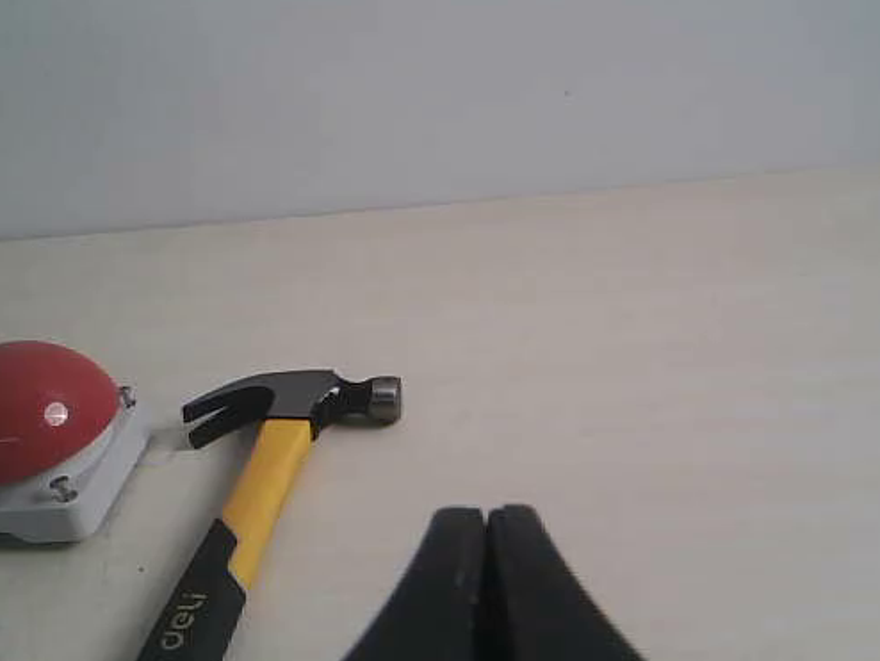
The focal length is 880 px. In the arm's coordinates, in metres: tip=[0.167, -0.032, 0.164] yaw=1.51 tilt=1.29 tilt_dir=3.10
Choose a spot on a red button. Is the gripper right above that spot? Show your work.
Red button: at (18, 407)
Where the gripper would land: below the picture
Gap right in the picture ~ -0.214 m
Gap up in the picture ~ 0.223 m
Picture right, in the arm's axes = (cos(yaw), sin(yaw)) = (cos(1.51), sin(1.51)) = (0.061, 0.998)
Picture up, in the arm's axes = (-sin(yaw), cos(yaw)) = (-0.998, 0.061)
Move = gap right * picture right + gap up * picture up = -0.214 * (0.061, 0.998) + 0.223 * (-0.998, 0.061) = (-0.236, -0.200) m
New position = tip + move = (0.167, -0.032) + (-0.236, -0.200) = (-0.069, -0.232) m
Distance to move = sqrt((-0.236)**2 + (-0.200)**2) = 0.309 m
Lined up (within 0.02 m)? 0.309 >= 0.02, so no
